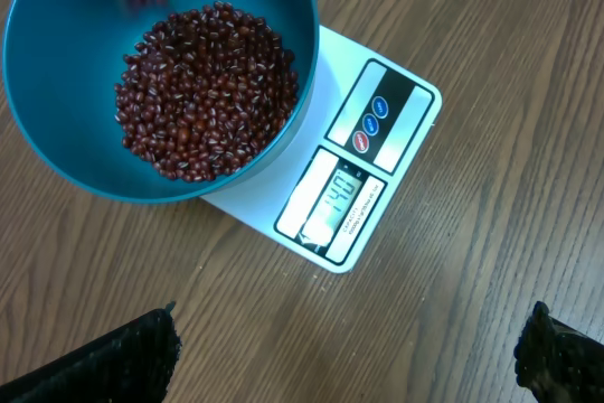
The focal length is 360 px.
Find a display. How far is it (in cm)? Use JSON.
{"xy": [342, 189], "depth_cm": 25.4}
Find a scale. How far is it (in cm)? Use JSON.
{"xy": [312, 200], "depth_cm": 25.4}
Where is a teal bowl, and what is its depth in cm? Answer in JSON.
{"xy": [68, 38], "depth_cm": 21.3}
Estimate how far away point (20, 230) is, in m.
0.28
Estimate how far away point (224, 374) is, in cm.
26.0
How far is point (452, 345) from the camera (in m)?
0.25
